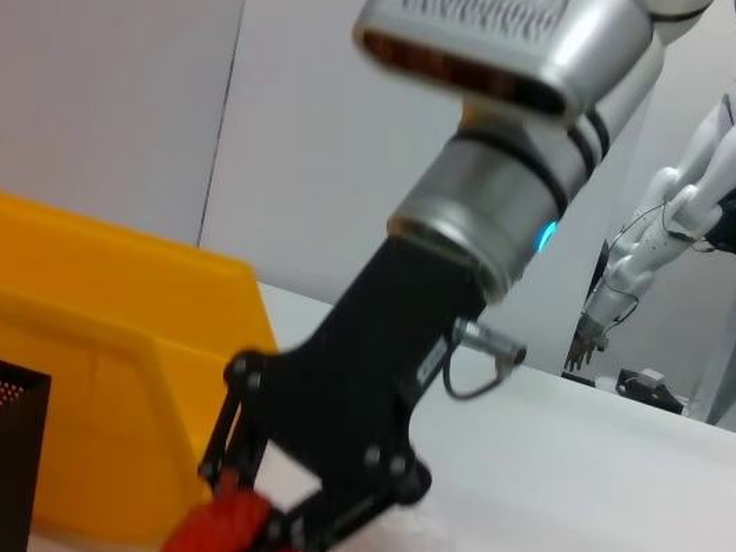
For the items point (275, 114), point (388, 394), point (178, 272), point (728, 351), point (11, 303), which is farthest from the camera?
point (728, 351)

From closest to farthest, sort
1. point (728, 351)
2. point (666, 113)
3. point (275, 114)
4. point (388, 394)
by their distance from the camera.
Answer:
point (388, 394)
point (275, 114)
point (728, 351)
point (666, 113)

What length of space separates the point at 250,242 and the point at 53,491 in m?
0.484

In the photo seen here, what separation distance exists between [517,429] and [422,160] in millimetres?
297

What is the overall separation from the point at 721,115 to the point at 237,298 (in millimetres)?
1802

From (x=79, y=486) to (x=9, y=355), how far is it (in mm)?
72

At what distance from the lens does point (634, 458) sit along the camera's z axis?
672mm

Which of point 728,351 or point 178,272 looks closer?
point 178,272

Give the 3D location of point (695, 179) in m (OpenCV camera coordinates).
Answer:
(0.803, -0.237, 2.074)

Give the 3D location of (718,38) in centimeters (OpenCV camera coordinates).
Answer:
(98.4, -66.8, 236.9)

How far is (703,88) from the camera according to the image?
2.411 m

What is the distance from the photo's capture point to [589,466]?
2.088 feet

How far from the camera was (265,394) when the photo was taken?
0.326 m

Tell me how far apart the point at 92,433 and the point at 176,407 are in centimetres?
4.5

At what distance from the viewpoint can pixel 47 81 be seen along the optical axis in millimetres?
573

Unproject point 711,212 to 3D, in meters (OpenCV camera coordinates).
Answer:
(0.746, -0.137, 1.833)

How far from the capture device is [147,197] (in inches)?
29.84

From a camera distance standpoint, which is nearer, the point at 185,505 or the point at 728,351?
the point at 185,505

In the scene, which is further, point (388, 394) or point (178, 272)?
point (178, 272)

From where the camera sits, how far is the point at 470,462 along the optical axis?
1.959ft

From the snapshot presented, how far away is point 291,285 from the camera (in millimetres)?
887

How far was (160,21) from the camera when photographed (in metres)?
0.692

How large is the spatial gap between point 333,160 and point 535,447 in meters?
0.359
